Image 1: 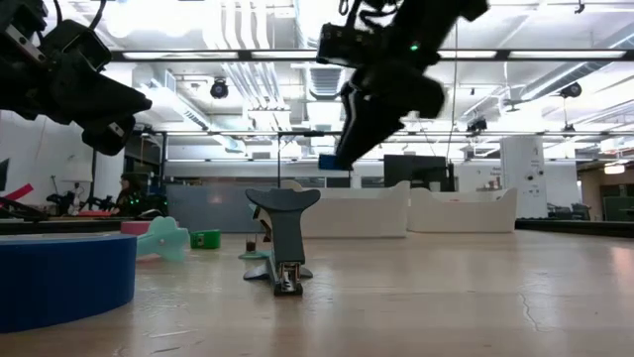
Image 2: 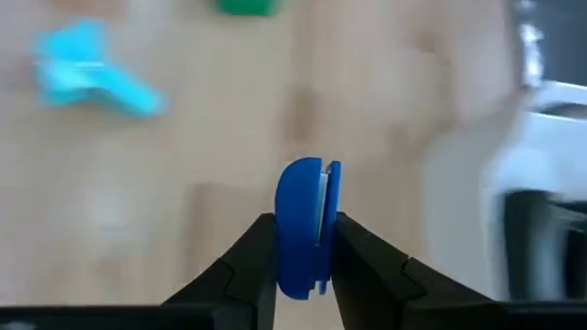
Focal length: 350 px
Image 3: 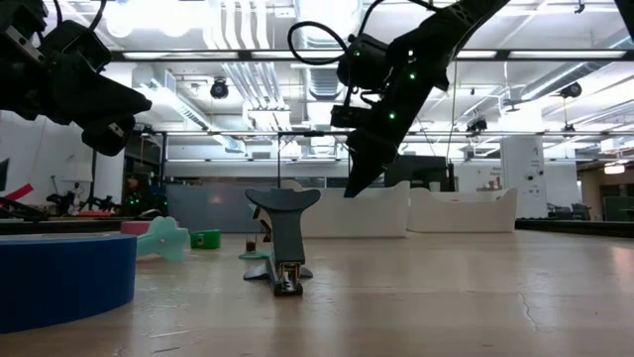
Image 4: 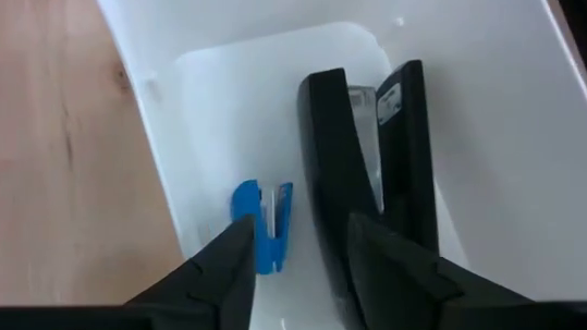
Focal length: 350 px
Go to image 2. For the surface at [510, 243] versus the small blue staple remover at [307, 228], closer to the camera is the small blue staple remover at [307, 228].
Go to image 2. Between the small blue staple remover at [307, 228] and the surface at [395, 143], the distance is 15 cm.
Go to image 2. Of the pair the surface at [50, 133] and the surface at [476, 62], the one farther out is the surface at [476, 62].
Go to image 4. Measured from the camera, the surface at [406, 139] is 16 cm away.
